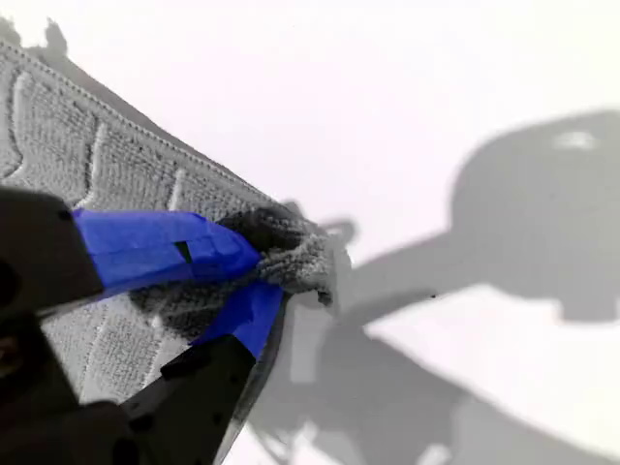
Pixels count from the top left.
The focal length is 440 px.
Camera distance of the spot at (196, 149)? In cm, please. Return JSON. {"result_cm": 14.4}
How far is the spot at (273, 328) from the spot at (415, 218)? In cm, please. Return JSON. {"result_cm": 6.7}
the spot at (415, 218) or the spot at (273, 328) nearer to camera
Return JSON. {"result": "spot at (415, 218)"}
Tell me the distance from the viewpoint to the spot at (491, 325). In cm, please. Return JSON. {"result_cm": 13.8}
